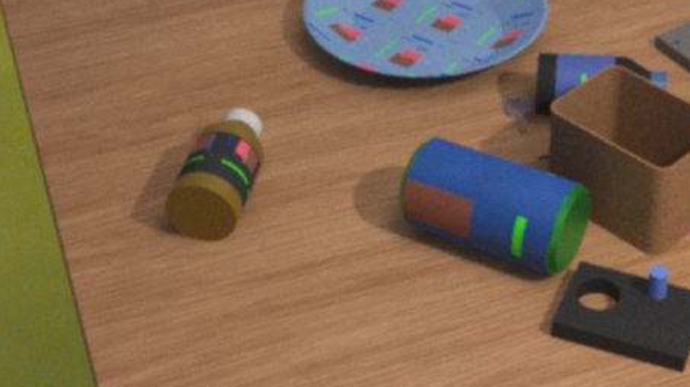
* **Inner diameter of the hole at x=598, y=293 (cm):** 3.0
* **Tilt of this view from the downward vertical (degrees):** 50
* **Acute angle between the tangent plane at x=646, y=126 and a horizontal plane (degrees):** 90
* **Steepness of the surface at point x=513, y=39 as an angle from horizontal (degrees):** 35
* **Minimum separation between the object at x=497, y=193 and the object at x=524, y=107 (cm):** 9.0
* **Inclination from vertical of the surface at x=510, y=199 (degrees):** 56
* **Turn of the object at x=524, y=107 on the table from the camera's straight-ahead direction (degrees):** 2
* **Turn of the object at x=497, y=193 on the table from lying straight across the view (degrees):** 32
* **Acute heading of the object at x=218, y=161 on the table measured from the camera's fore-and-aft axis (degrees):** 16
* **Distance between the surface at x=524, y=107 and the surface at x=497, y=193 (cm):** 18.4
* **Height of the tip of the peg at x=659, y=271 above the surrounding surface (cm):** 2.0
